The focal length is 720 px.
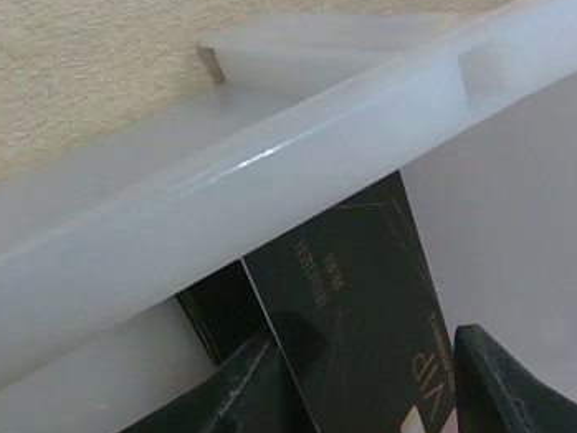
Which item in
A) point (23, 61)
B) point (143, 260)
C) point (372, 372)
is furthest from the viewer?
point (372, 372)

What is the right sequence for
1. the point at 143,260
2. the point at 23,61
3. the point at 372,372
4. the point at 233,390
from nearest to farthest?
the point at 143,260, the point at 233,390, the point at 23,61, the point at 372,372

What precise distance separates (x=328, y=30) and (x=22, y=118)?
0.188ft

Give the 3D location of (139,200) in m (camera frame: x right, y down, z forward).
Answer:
(-0.014, -0.001, 0.069)

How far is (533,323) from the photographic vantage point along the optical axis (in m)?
0.141

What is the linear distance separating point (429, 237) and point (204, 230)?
10.1 centimetres

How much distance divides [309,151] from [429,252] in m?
0.098

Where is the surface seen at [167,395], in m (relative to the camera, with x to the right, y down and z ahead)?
(-0.026, 0.039, 0.158)

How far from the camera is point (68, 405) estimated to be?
0.149 meters

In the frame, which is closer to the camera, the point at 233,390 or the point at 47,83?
the point at 233,390

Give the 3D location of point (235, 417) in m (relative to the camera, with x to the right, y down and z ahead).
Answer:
(-0.007, 0.026, 0.094)

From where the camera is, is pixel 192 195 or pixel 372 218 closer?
pixel 192 195

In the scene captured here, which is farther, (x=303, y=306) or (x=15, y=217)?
(x=303, y=306)

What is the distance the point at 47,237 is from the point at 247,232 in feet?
0.060

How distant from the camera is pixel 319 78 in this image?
0.353 ft

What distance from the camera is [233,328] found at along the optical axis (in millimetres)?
149

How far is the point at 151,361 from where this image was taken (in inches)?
6.09

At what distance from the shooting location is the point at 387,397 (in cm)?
15.9

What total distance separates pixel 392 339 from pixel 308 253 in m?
0.032

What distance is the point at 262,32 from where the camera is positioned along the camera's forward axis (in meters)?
0.132

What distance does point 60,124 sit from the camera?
0.457 ft

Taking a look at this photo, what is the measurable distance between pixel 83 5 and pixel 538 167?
86 mm

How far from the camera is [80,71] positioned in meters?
0.139
